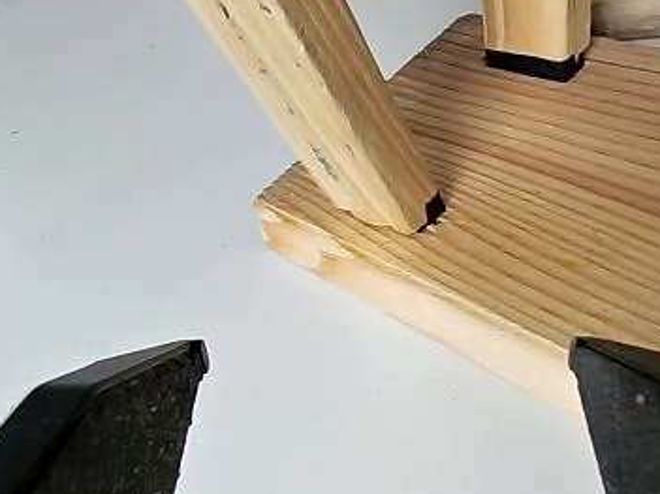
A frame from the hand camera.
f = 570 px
Q: What's the 3D distance the surface at [644, 378] to the board seen at [655, 205]? Roughly is fine. Use a full sentence.
A: The Euclidean distance from the surface at [644, 378] to the board seen at [655, 205] measures 117 mm.
Q: What's the 3D distance the surface at [465, 32] to the surface at [425, 372]? Roughly is fine. Use a full sentence.
A: The Euclidean distance from the surface at [465, 32] to the surface at [425, 372] measures 159 mm.
Q: What's the 3D distance the surface at [572, 307] to the surface at [420, 474]? Roughly is fine. Use a full sentence.
A: The Euclidean distance from the surface at [572, 307] to the surface at [420, 474] measures 65 mm.
Q: What's the 3D distance the surface at [482, 102] to the surface at [316, 154]? Roughly is fine. Use a full sentence.
A: The Euclidean distance from the surface at [482, 102] to the surface at [316, 154] measures 86 mm.
Q: How far away from the viewer does the board seen at [655, 205] sit? Roughly is fine. Use a full sentence.
A: Looking through the camera, the board seen at [655, 205] is about 168 mm away.
Q: Work out which of the surface at [425, 372] and the surface at [420, 474] is closer to the camera. Use a full sentence.
A: In this photo, of the surface at [425, 372] and the surface at [420, 474], the one closer to the camera is the surface at [420, 474].
Q: Tell me the distance from the camera to the surface at [465, 32]. Roughly is fine. Use a full sentence.
A: The camera is separated from the surface at [465, 32] by 262 mm.
